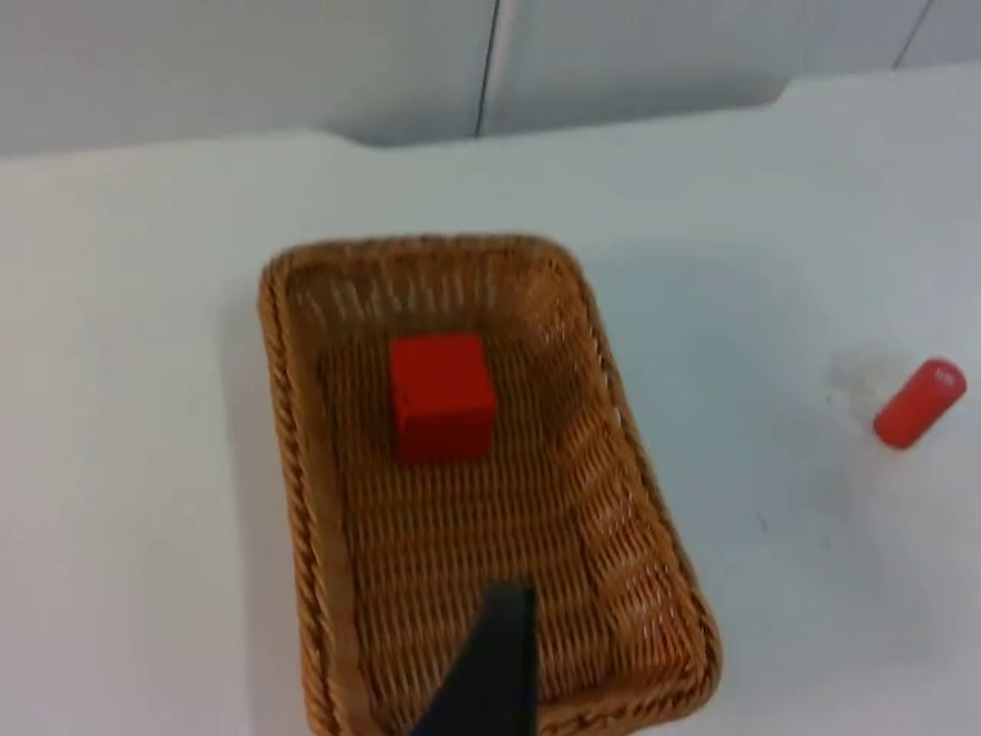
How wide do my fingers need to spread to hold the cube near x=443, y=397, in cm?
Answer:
5.6 centimetres
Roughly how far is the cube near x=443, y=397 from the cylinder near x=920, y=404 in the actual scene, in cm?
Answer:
29.7 centimetres
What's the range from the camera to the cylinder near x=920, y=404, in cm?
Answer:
57.6 centimetres
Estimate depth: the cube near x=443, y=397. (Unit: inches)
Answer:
19.5 inches
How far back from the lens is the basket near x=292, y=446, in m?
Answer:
0.467 metres
